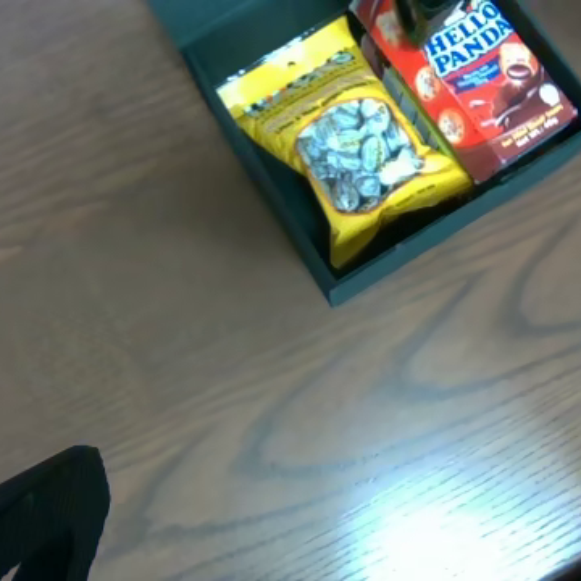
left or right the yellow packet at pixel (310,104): Left.
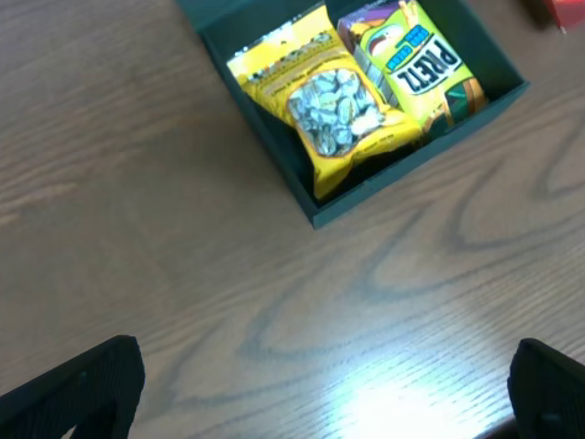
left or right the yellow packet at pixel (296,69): Left.
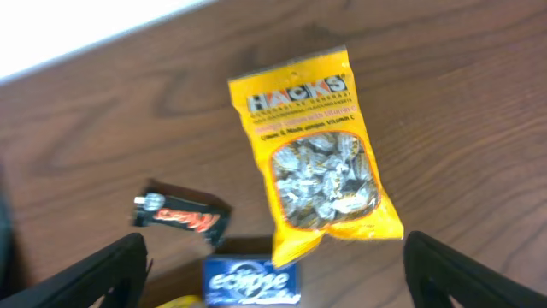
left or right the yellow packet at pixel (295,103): Right.
